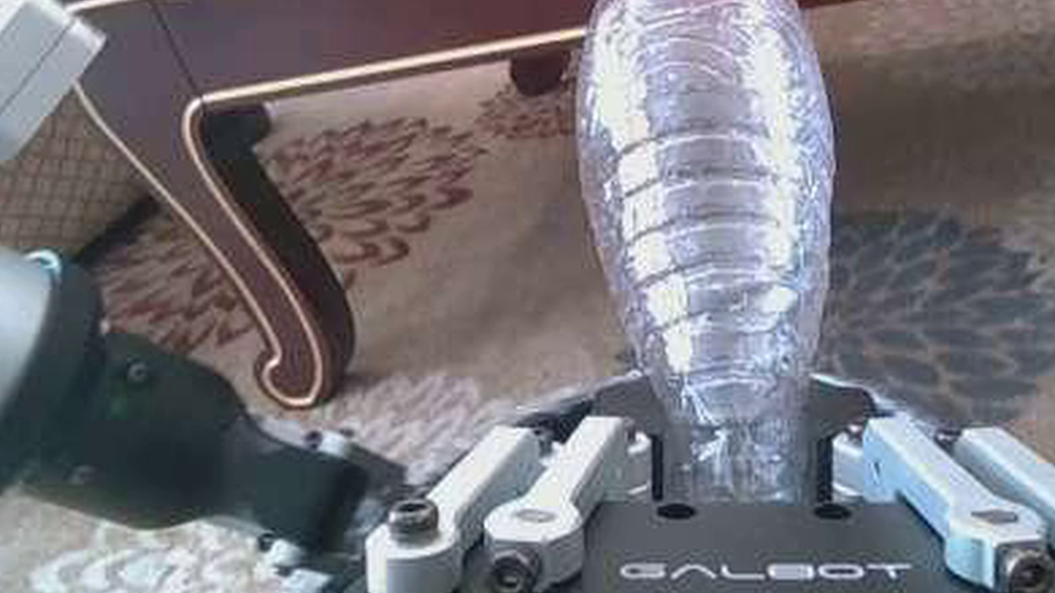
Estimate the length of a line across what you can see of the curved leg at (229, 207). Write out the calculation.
Real span ≈ 37.4 cm
Edge pixels: (104, 9), (337, 378)
Apparent span = sqrt((337 - 104)^2 + (378 - 9)^2) = 436 px
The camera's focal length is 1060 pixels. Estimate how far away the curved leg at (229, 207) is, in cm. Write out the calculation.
Distance = focal length * real span / apparent span = 1060 * 37.4 / 436 = 90.9 cm
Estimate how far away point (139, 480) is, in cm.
28.5
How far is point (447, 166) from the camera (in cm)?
140.8
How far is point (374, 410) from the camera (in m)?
0.953
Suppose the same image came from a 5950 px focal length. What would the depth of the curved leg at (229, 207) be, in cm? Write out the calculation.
Distance = focal length * real span / apparent span = 5950 * 37.4 / 436 = 510.4 cm
